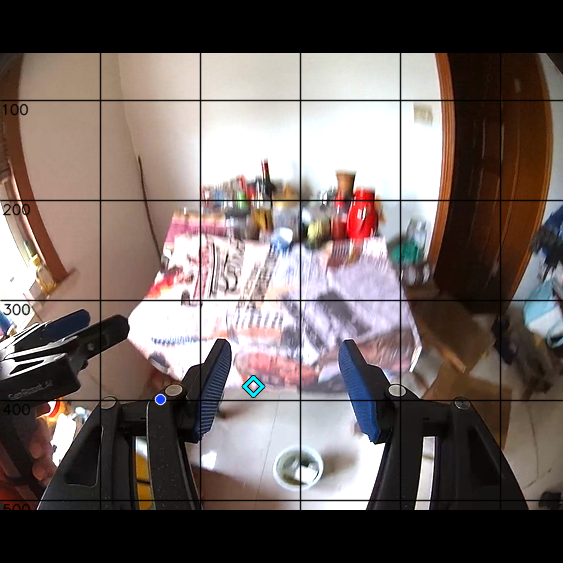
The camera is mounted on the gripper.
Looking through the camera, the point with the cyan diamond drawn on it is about 56.8 cm away.
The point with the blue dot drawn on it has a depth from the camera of 6.8 cm.
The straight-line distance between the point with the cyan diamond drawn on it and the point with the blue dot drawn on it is 55.3 cm.
